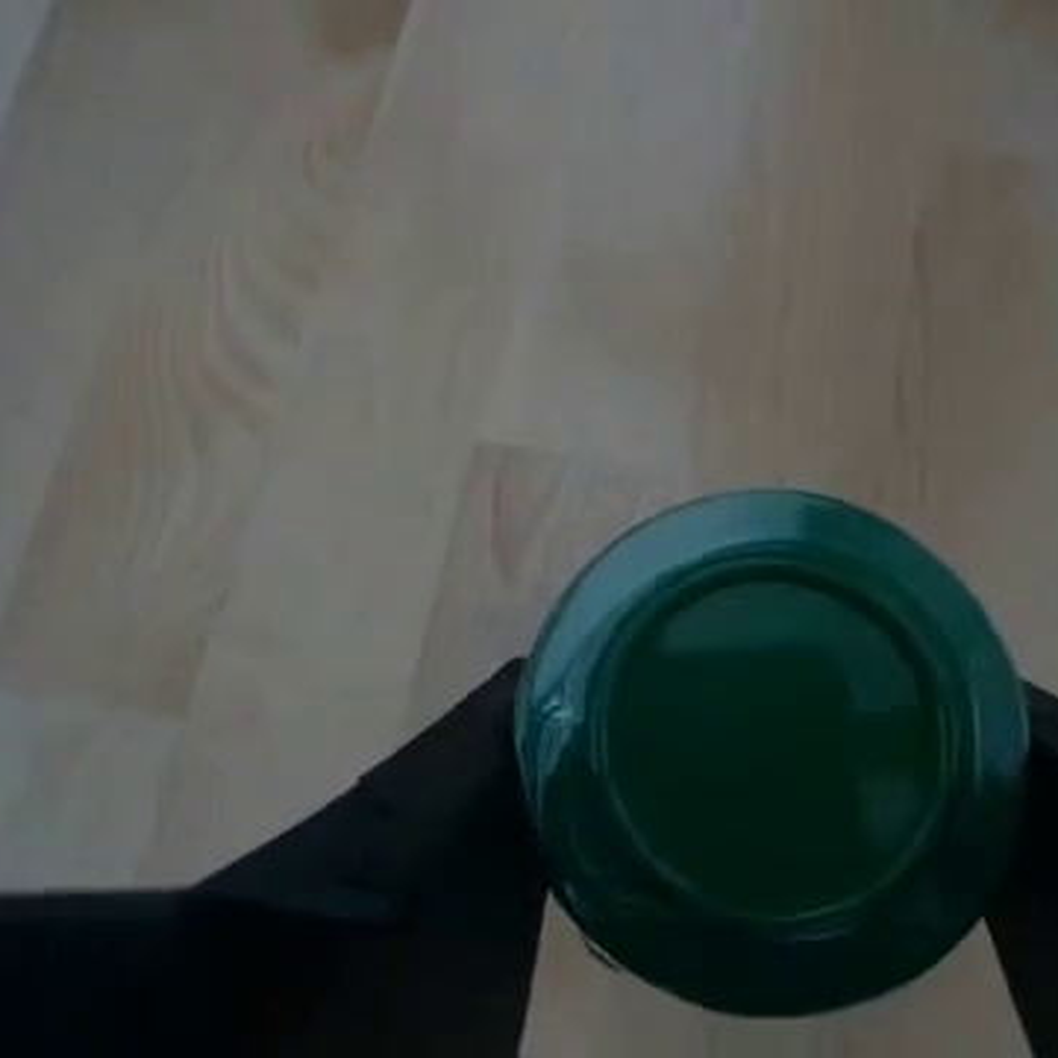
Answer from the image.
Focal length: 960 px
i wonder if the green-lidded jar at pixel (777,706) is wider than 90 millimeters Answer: no
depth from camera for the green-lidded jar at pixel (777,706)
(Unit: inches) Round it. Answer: 3 inches
